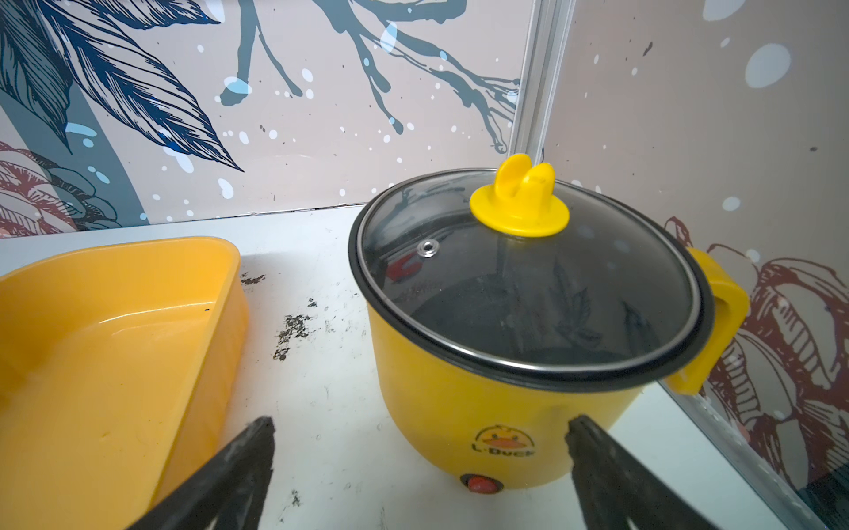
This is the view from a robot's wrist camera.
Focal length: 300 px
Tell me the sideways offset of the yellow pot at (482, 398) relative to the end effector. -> 0.022 m right.
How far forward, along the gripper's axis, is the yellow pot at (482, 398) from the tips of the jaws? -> Approximately 0.018 m.
